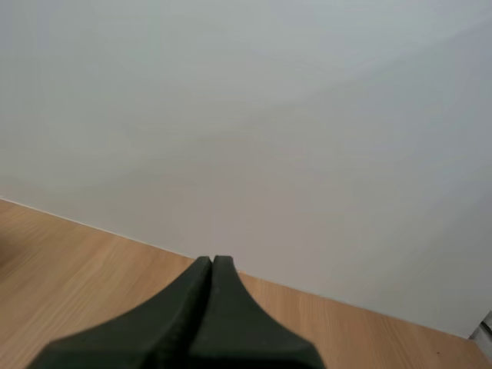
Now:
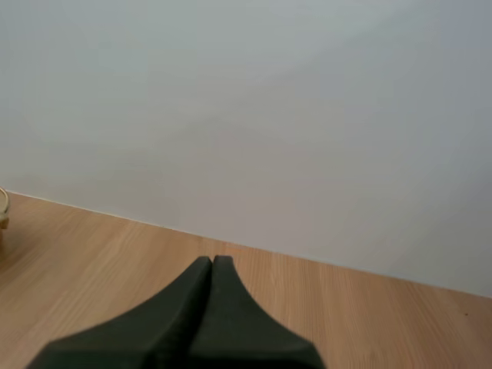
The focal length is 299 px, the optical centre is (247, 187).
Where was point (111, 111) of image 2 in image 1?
[109, 128]
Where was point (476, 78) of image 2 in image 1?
[454, 131]
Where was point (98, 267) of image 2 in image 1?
[81, 282]
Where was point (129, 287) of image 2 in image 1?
[110, 304]
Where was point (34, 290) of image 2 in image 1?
[12, 302]
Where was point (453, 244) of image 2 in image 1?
[428, 282]
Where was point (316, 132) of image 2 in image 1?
[305, 166]
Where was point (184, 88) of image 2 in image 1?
[184, 113]
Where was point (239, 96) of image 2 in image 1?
[235, 126]
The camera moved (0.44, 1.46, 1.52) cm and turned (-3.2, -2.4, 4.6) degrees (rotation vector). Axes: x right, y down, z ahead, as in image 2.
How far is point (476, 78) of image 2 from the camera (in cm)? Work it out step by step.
In image 1: (454, 131)
Lens distortion: small
Corrected for the turn = (454, 131) rotated by (3.2, 2.4, -4.6) degrees = (470, 94)
Shift in y = 94 - 78 = 16 px
Pixels from centre = 94 - 187 = -93 px
Depth = (focal length * move down - pixels from centre * move ahead) / shift = (299 * 1.46 - (-93) * 1.52) / 16 = (436.54 - (-141.36)) / 16 = 577.9 / 16 = 36.1 cm
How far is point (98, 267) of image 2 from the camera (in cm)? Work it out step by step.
In image 1: (81, 282)
Lens distortion: small
Corrected for the turn = (81, 282) rotated by (3.2, 2.4, -4.6) degrees = (107, 274)
Shift in x = 107 - 98 = 9 px, too small to triangulate
Depth: about 42.6 cm
